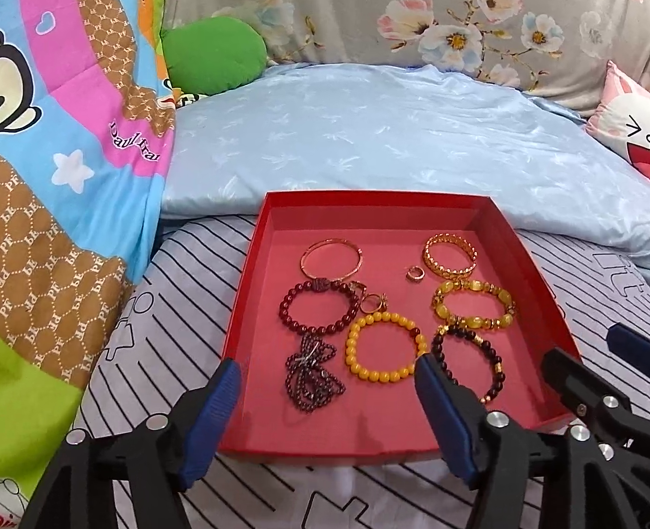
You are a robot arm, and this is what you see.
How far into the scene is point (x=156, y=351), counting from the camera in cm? Maybe 22.2 cm.
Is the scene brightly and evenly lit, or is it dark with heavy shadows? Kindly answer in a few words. Brightly and evenly lit
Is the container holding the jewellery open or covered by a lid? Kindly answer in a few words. Open, without a lid
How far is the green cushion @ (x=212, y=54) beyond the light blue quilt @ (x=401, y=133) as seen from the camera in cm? The green cushion @ (x=212, y=54) sits 22.2 cm further back.
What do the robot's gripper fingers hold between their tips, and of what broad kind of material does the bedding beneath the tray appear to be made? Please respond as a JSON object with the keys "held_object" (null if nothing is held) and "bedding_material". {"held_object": null, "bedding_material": "fabric"}
